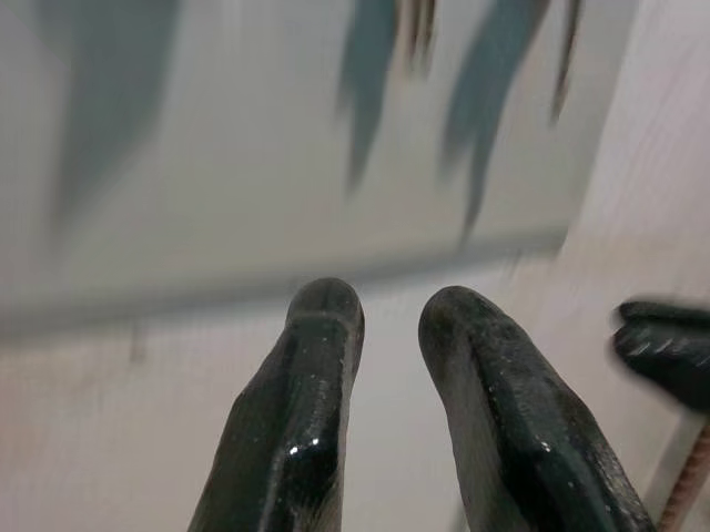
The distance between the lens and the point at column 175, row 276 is 13 cm.
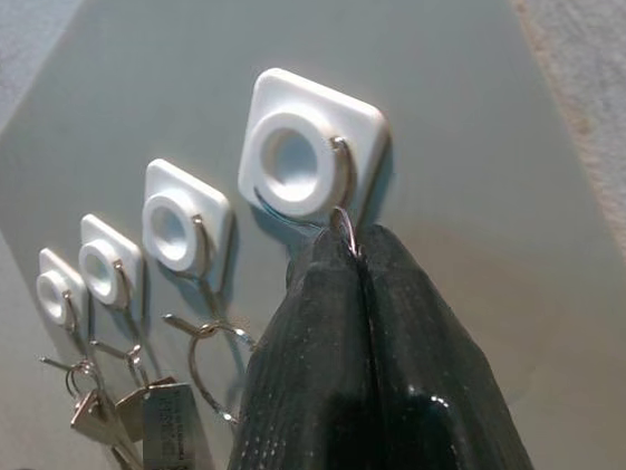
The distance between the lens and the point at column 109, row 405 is 23 cm.
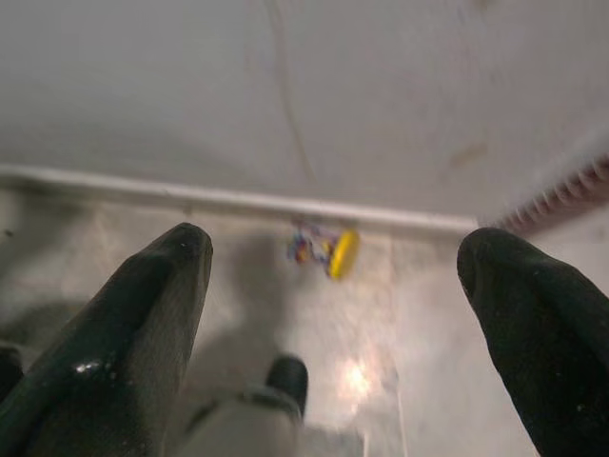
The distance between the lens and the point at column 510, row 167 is 40 cm.
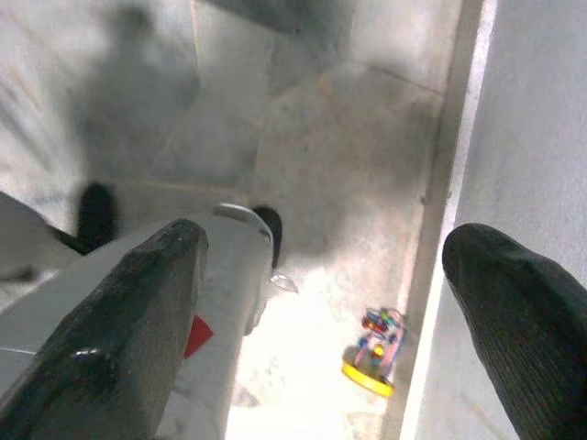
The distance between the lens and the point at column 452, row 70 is 60 cm.
